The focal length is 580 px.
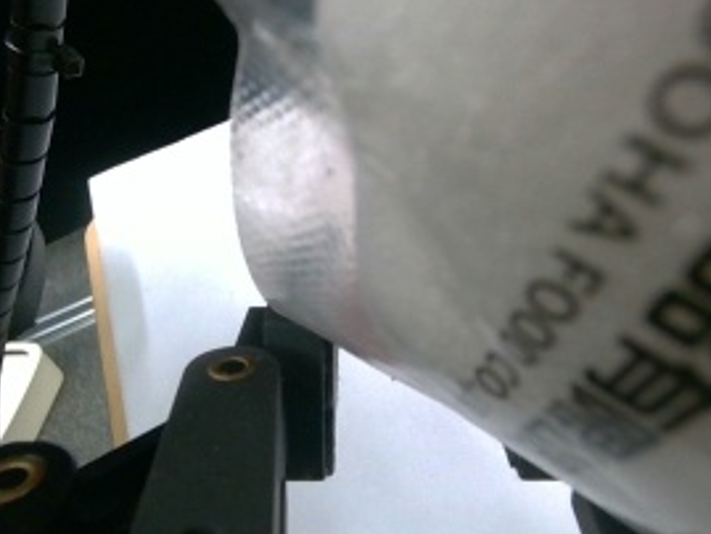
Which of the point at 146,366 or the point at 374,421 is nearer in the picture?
the point at 374,421

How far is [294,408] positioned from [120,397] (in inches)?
8.17

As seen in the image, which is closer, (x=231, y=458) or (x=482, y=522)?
(x=231, y=458)

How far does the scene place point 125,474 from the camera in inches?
2.83

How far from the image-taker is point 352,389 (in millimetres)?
243

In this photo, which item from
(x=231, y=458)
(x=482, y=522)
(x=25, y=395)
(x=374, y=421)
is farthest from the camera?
(x=25, y=395)

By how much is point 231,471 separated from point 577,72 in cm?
5.1

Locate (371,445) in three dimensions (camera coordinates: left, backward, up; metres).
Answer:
(-0.006, -0.226, -0.069)

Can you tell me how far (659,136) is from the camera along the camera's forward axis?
0.038 meters

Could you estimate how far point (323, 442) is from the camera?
0.304 feet

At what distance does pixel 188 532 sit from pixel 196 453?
11 millimetres

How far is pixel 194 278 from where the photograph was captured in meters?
0.305

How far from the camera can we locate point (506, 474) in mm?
207

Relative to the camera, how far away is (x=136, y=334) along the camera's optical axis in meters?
0.289

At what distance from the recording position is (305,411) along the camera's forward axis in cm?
9.1

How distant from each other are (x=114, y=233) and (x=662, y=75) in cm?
34.6

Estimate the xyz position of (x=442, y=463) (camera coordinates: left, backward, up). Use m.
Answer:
(-0.032, -0.215, -0.073)
